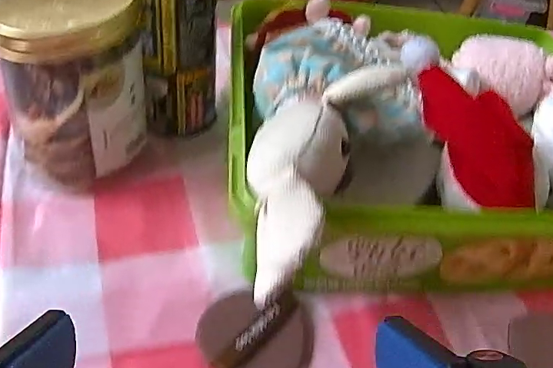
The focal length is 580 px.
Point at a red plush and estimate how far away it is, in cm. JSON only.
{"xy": [483, 135], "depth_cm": 24.1}
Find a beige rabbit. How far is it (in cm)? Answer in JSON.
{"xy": [300, 150], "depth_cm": 22.5}
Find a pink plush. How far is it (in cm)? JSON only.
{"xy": [500, 62], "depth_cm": 32.9}
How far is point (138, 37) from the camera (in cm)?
30.2
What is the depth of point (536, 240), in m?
0.257
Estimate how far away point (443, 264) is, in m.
0.269
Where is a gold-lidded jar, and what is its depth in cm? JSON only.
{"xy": [71, 72], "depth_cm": 27.9}
